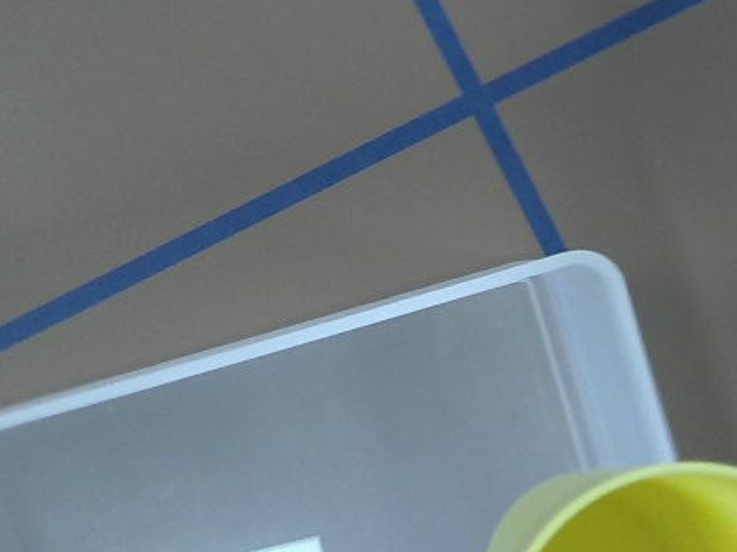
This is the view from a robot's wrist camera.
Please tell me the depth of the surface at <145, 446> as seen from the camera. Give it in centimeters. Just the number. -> 36.7
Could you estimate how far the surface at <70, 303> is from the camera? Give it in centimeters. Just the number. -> 36.6
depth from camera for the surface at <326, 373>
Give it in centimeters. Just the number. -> 36.0
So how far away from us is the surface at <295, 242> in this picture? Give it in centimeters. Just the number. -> 35.8
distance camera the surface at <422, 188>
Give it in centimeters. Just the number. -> 35.2
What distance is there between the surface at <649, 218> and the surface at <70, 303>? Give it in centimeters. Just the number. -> 25.5
